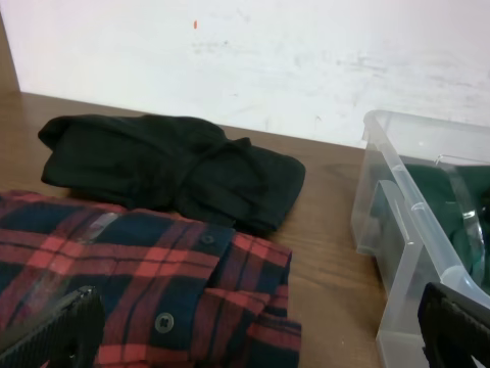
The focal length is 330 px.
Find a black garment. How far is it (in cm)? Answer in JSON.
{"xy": [170, 168], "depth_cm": 34.8}
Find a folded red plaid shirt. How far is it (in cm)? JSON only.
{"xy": [79, 267], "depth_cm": 22.1}
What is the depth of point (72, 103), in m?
0.616
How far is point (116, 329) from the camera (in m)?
0.189
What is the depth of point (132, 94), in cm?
61.4
